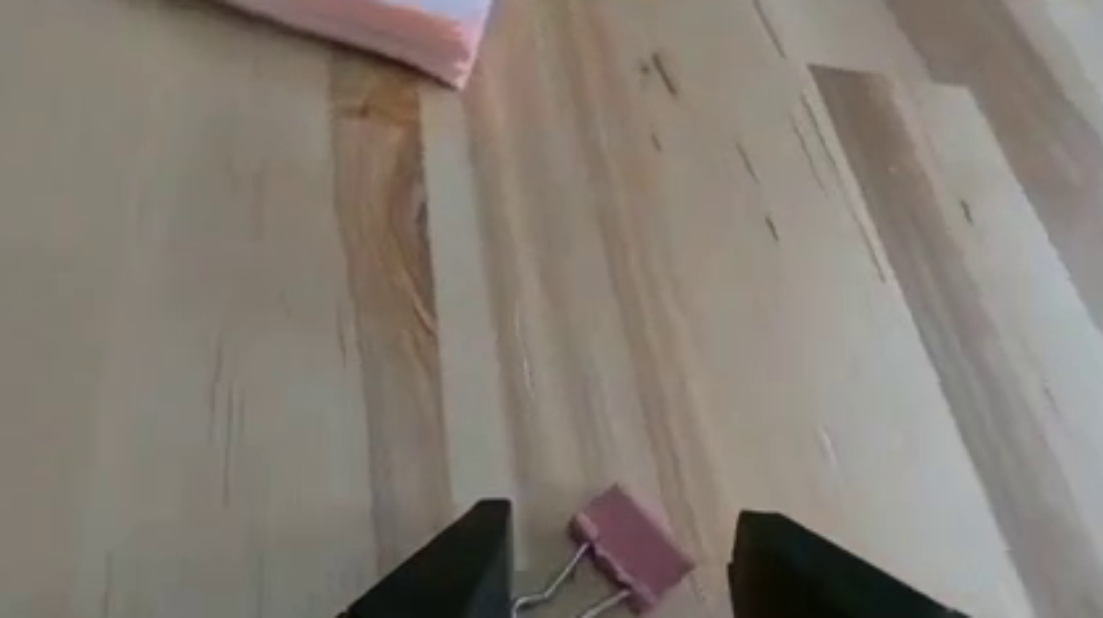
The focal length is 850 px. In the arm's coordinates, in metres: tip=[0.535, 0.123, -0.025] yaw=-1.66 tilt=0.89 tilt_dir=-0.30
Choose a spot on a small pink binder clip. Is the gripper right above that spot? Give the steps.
Small pink binder clip: pixel (603, 566)
Going straight down, the gripper lands at: (592, 578)
Error right in the image ≈ 0.002 m
Error up in the image ≈ 0.002 m
Image right, in the arm's axes = (cos(yaw), sin(yaw)) = (cos(-1.66), sin(-1.66)) = (-0.089, -0.996)
Image up, in the arm's axes = (-sin(yaw), cos(yaw)) = (0.996, -0.089)
Move = error right · image right + error up · image up = 0.002 · (-0.089, -0.996) + 0.002 · (0.996, -0.089) = (0.002, -0.002) m
Target = tip + move = (0.535, 0.123) + (0.002, -0.002) = (0.537, 0.121) m
Distance to move = √(0.002² + (-0.002)²) = 0.003 m
Lined up (within 0.02 m)? 0.003 < 0.02, so yes
